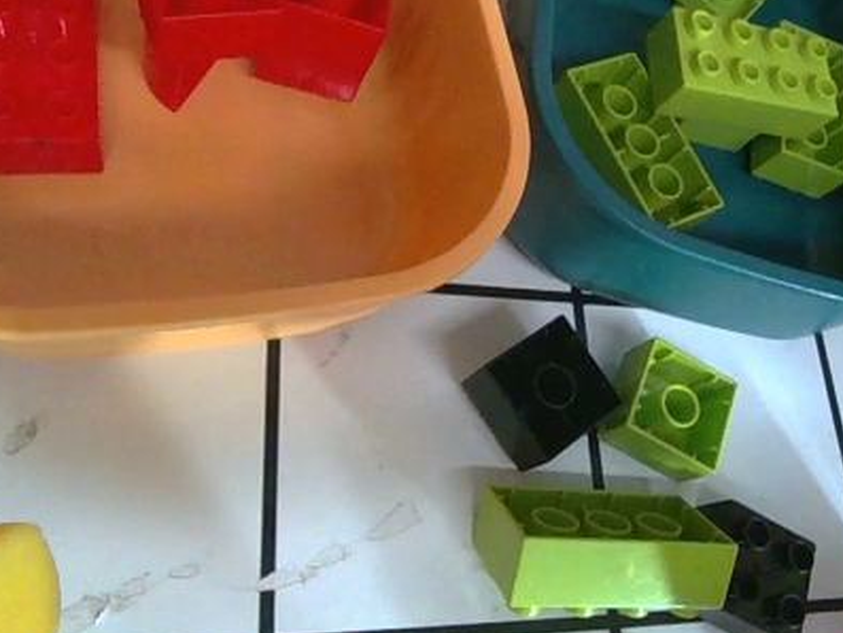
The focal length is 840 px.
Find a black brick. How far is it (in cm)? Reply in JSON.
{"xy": [538, 389], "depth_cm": 23.8}
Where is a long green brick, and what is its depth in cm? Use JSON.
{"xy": [604, 544], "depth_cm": 21.3}
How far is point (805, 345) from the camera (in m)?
0.307
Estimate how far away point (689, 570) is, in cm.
22.2
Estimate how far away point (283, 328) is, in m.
0.223
